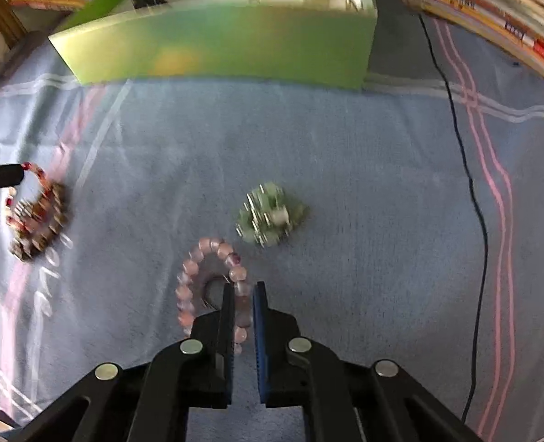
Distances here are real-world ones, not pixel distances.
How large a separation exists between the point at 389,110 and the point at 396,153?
0.131 feet

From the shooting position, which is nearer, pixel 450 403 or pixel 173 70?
pixel 450 403

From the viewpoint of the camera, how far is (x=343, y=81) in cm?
18.6

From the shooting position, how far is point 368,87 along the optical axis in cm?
19.6

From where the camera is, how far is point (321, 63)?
175mm

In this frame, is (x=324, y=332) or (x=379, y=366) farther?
(x=324, y=332)

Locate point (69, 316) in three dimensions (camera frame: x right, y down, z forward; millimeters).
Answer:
(-132, 64, 142)

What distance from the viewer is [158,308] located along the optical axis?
0.145 m

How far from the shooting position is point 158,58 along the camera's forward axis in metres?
0.188

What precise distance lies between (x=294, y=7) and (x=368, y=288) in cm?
16.9

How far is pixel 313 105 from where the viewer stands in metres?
0.191

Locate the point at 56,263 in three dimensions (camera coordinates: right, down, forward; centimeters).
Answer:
(-15.2, 3.1, 15.5)

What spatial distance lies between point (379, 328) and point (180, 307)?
10.7 cm

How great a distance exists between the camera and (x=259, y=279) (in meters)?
0.149

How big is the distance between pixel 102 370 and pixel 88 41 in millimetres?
248

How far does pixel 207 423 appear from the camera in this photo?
0.120 metres

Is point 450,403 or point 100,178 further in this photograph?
point 100,178
